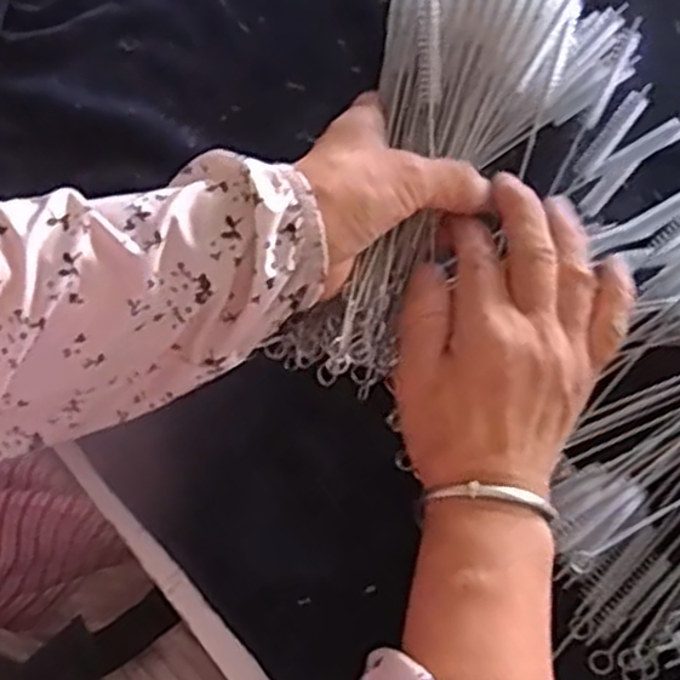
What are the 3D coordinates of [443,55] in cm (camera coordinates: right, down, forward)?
(4.6, -13.0, 42.0)

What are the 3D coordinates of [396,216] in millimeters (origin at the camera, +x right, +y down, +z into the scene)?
(23, -52, 384)

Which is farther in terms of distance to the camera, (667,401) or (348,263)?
(667,401)

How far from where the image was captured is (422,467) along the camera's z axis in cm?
39.0

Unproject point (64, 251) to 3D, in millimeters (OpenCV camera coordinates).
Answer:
(-101, -33, 325)

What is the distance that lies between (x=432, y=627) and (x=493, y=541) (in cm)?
4.2

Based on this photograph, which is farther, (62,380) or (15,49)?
(15,49)

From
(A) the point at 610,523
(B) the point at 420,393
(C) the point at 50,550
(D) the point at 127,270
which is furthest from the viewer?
(C) the point at 50,550

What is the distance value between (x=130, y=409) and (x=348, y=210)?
127 mm

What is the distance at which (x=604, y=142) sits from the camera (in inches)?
17.87

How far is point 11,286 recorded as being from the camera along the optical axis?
0.317 m

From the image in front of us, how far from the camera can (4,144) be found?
477mm

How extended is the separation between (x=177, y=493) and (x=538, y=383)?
0.191 metres

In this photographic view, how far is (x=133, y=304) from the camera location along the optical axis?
340 mm

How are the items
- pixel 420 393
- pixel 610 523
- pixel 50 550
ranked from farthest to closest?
pixel 50 550, pixel 610 523, pixel 420 393

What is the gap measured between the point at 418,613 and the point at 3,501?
0.231m

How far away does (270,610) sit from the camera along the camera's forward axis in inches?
17.02

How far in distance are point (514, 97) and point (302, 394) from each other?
17.7 centimetres

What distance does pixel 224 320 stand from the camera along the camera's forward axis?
371mm

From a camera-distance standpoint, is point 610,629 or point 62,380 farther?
point 610,629

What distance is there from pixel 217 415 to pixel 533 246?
18.4 centimetres

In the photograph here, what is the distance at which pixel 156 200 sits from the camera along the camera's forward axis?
0.349m

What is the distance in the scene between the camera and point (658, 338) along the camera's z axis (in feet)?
1.514
